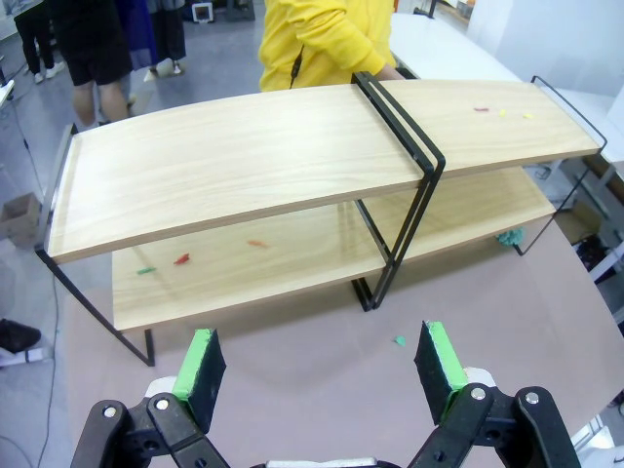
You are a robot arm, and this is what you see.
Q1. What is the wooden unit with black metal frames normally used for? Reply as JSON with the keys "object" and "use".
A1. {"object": "shelf unit", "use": "storing or displaying items"}

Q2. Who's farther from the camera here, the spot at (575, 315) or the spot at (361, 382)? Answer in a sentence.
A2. Looking at the spot at (575, 315) and the spot at (361, 382), the one further back is the spot at (575, 315).

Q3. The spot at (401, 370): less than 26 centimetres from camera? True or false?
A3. false

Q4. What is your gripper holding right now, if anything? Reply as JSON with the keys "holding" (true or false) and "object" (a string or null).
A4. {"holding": false, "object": null}

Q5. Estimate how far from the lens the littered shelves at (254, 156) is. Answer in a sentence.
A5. The littered shelves at (254, 156) has a depth from the camera of 36.3 centimetres.

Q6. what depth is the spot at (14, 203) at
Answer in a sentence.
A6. The spot at (14, 203) lies at roughly 142.1 centimetres from the camera.

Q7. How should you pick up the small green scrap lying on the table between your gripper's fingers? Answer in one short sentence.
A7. Lower the open fingers around it and close them gently, without pushing hard into the table.

